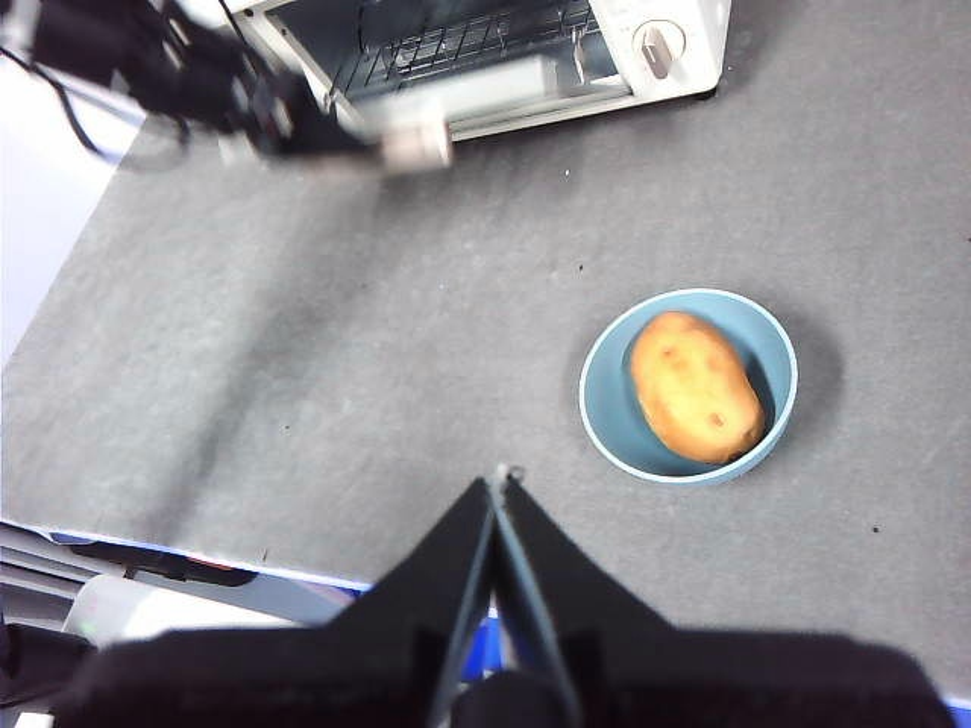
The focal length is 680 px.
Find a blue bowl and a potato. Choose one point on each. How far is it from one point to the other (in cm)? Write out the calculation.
Blue bowl: at (615, 423), depth ~ 41.8 cm
Potato: at (695, 395), depth ~ 37.6 cm
Difference in the image plane ~ 4.2 cm
Depth difference = 41.8 - 37.6 = 4.2 cm
Straight-line distance = sqrt(difference in the image plane**2 + depth difference**2) = sqrt(4.2**2 + 4.2**2) = 5.9 cm
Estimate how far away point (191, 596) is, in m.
0.555
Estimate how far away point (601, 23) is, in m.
0.478
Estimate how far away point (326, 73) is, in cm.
59.6
